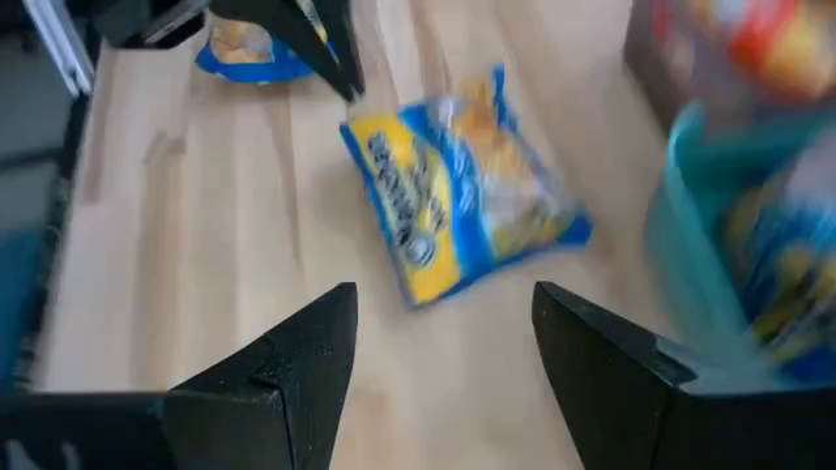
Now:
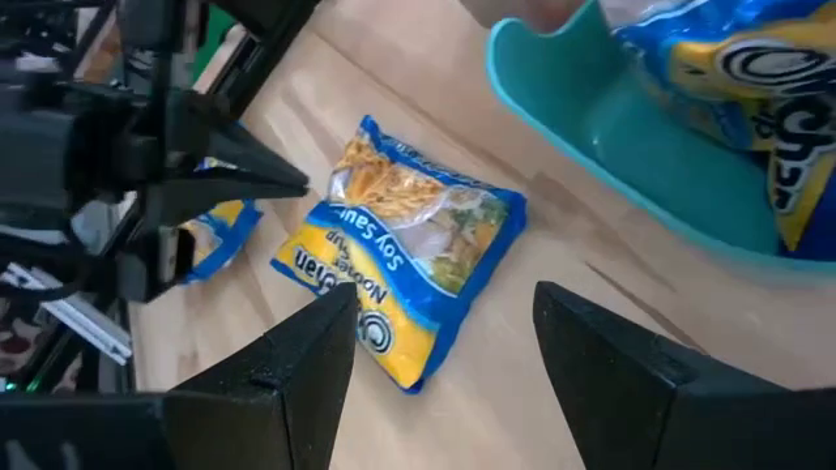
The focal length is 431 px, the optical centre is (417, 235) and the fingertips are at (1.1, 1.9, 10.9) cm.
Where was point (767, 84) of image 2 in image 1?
out of view
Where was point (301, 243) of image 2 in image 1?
[384, 129]
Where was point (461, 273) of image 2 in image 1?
[513, 246]
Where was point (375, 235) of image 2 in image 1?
[464, 171]
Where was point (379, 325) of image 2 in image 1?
[426, 242]
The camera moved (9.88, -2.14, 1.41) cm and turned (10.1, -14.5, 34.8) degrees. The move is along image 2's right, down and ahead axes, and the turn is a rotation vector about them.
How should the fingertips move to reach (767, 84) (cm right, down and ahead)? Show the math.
Match in image 1: out of view, so can't triangulate
Estimated depth ≈ 9.4 cm
Right of the camera ≈ 7.8 cm
Down from the camera ≈ -3.4 cm
Offset = (right, down, depth) − fingertips = (7.8, -3.4, 9.4) − (1.1, 1.9, 10.9) = (6.7, -5.3, -1.5) cm
Between the fingers? no
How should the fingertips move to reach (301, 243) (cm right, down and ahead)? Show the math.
Match in image 1: (384, 129)
Lens distortion: small
With the camera's turn undone = (384, 129) rotated by (-10.1, 14.5, -34.8) degrees = (456, 208)
Parallax in x = 456 − 301 = 155 px
Pixels from centre = 456 − 417 = 39 px
Depth = (focal length × move right − pixels from centre × move ahead) / parallax = (431 × 9.88 − 39 × 1.41) / 155 = (4258.28 − 54.99) / 155 = 4203.29 / 155 = 27.1 cm
Right of the camera = (x − centre x) × depth / focal length = (301 − 417) × 27.1 / 431 = -7.3 cm
Down from the camera = (y − centre y) × depth / focal length = (243 − 235) × 27.1 / 431 = 0.5 cm
Offset = (right, down, depth) − fingertips = (-7.3, 0.5, 27.1) − (1.1, 1.9, 10.9) = (-8.4, -1.4, 16.2) cm
Between the fingers? no
